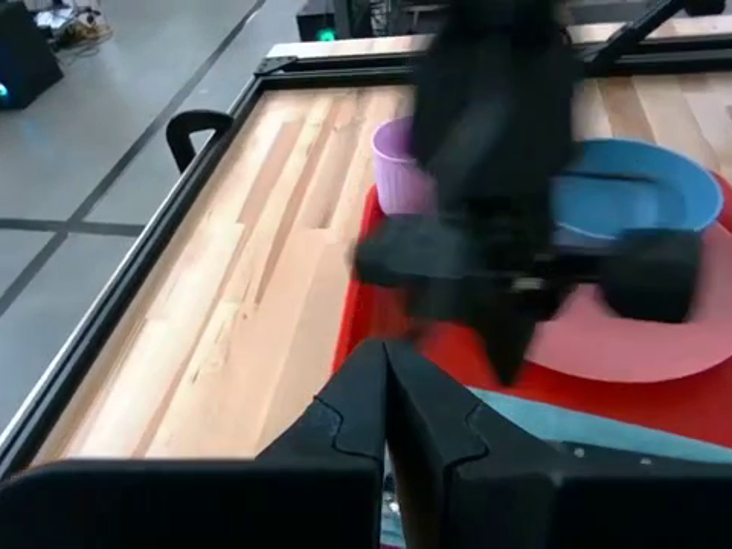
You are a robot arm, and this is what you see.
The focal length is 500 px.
### Give me the depth of pixel (687, 99). (in inches)
25.4 in

### What distance separates pixel (157, 223) from the camera? (in inches)
22.7 in

### Check whether the distance from the camera to pixel (404, 206) is below 30 in. (yes/no)
yes

### does pixel (67, 52) exceed 58 in in distance from the camera
(yes/no)
yes

### Tell me if pixel (549, 362) is farther away than pixel (235, 244). (yes/no)
no

### How far is pixel (383, 407) from me, looking through this camera? (in inches)
2.9 in

